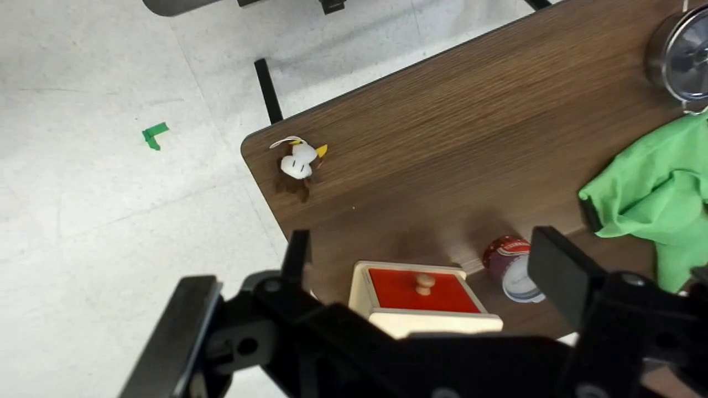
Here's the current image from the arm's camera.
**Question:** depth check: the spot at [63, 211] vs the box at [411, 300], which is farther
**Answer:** As for the spot at [63, 211] and the box at [411, 300], the farther away is the spot at [63, 211].

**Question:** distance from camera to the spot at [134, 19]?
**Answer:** In this image, the depth of the spot at [134, 19] is roughly 1.023 meters.

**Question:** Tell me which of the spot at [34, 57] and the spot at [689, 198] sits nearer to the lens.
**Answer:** Between the spot at [34, 57] and the spot at [689, 198], the lens is nearest to the spot at [689, 198].

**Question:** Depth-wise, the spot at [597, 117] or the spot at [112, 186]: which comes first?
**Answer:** Between the spot at [597, 117] and the spot at [112, 186], the one that comes first in depth is the spot at [597, 117].

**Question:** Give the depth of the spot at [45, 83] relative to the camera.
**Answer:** The spot at [45, 83] is at a depth of 1.059 meters.

